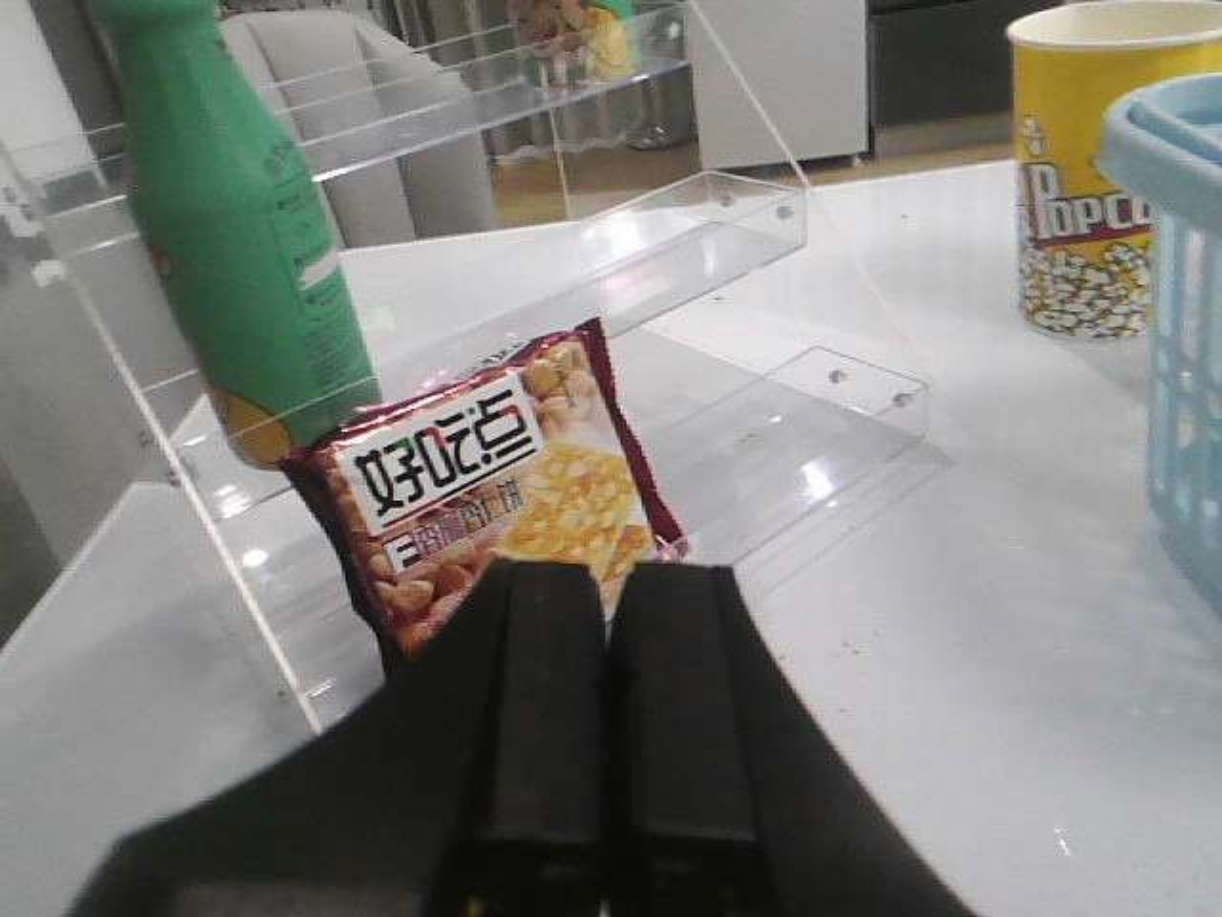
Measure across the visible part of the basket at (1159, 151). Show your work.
True size ~ 18.0 cm
Edge pixels: (1158, 83), (1158, 516)
Apparent size = 516 - 83 = 433 px
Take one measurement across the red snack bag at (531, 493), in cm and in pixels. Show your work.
True size ~ 13.5 cm
Edge pixels: (345, 572), (639, 448)
Apparent size = sqrt((639 - 345)**2 + (572 - 448)**2) = 319 px
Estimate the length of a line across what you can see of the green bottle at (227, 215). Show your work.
True size ~ 6.1 cm
Edge pixels: (149, 247), (312, 182)
Apparent size = sqrt((312 - 149)**2 + (247 - 182)**2) = 175 px
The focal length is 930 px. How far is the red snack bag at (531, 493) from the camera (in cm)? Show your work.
Distance = focal length * true size / apparent size = 930 * 13.5 / 319 = 39.4 cm
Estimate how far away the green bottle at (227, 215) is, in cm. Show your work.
Distance = focal length * true size / apparent size = 930 * 6.1 / 175 = 32.4 cm
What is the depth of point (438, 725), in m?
0.08
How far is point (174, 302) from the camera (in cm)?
35.0
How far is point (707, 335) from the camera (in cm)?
66.0
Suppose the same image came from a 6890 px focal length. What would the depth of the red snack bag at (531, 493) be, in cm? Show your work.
Distance = focal length * true size / apparent size = 6890 * 13.5 / 319 = 291.6 cm
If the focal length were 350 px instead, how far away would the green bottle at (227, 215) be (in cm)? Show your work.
Distance = focal length * true size / apparent size = 350 * 6.1 / 175 = 12.2 cm
